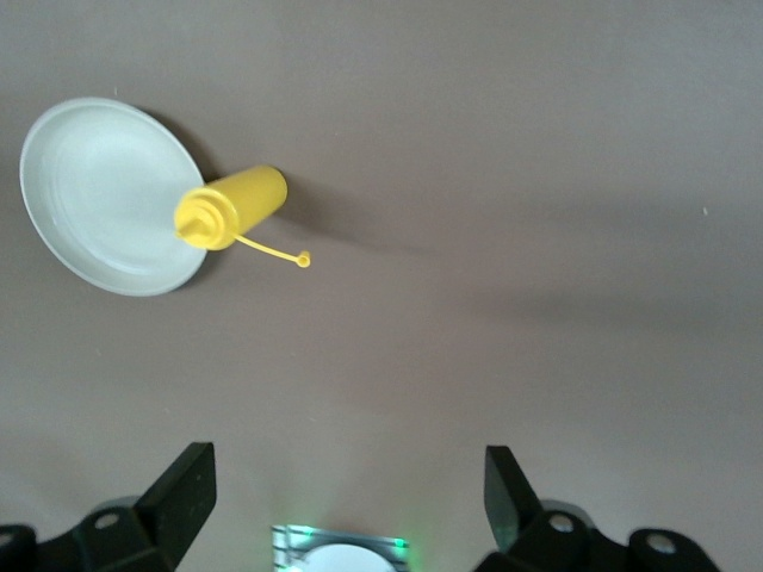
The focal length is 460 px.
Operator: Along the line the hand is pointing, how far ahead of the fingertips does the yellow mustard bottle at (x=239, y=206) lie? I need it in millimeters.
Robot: 188
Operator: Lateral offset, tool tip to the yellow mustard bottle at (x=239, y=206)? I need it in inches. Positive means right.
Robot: -4
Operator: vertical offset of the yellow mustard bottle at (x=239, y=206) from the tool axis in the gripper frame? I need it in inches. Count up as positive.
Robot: 4
